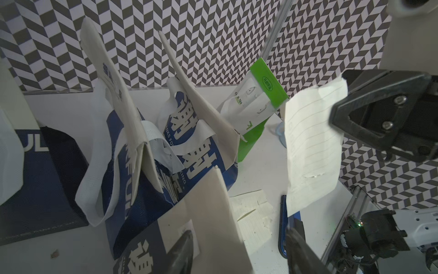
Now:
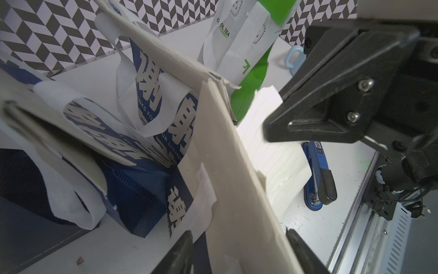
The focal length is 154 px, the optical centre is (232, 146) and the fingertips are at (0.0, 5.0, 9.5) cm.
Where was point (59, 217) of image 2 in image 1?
[77, 204]
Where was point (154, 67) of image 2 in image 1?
[188, 111]
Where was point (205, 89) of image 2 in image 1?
[226, 137]
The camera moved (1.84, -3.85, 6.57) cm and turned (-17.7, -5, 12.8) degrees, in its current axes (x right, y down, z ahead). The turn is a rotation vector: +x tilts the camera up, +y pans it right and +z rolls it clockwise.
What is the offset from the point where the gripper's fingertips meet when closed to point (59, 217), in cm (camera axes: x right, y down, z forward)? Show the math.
Match in image 1: (77, 204)
Lens distortion: small
Corrected for the turn = (77, 204) rotated by (17.7, 5, -12.8) degrees = (122, 178)
Disparity in x = 122 - 59 = 63 px
Pixels from centre = 122 - 232 = -110 px
Depth = (focal length · move right - pixels from centre · move ahead) / disparity = (154 · 1.84 - (-110) · 6.57) / 63 = (283.36 - (-722.7)) / 63 = 1006.06 / 63 = 16.0 cm
Right of the camera ≈ -18.2 cm
Down from the camera ≈ 6.9 cm
Offset = (right, down, depth) - fingertips = (-18.2, 6.9, 16.0) - (0.0, 5.0, 9.5) = (-18.2, 1.9, 6.5) cm
Is that point where the fingertips would close? no
